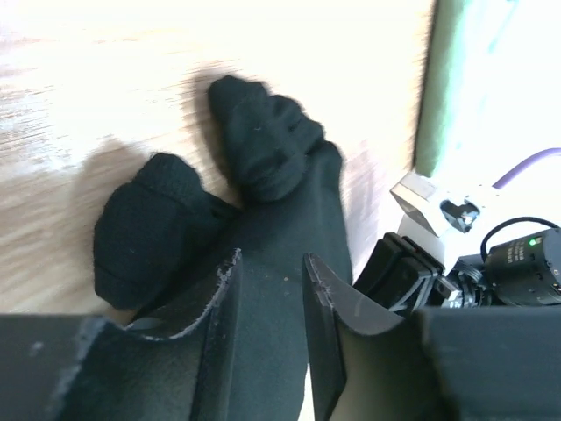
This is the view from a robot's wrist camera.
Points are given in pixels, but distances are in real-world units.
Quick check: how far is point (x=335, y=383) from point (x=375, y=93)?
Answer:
Approximately 26 cm.
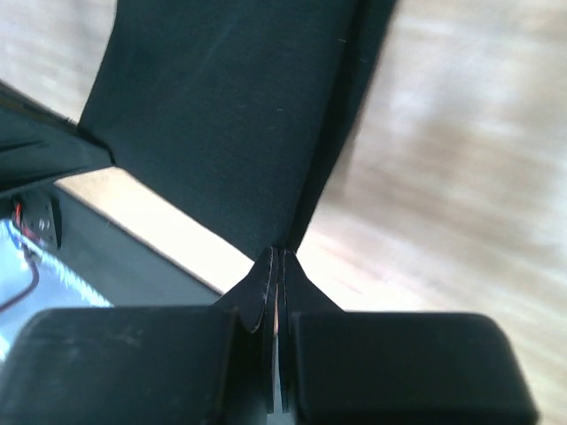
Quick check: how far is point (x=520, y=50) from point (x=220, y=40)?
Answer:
Approximately 14 cm.
